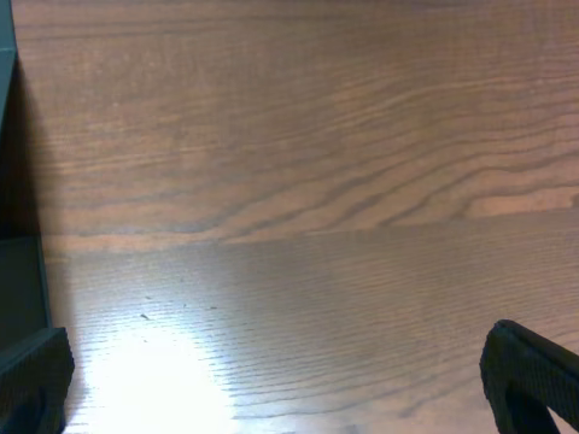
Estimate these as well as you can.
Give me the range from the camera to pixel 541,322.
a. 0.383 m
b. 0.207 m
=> a
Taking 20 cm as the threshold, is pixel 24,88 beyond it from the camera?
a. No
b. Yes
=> b
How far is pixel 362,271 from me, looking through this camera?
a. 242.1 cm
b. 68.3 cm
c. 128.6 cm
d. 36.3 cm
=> d
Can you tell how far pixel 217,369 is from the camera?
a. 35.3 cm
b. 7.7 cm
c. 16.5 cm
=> a
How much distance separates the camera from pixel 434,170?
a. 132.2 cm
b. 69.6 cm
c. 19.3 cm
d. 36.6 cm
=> d
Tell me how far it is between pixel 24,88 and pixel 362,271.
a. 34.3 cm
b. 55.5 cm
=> a
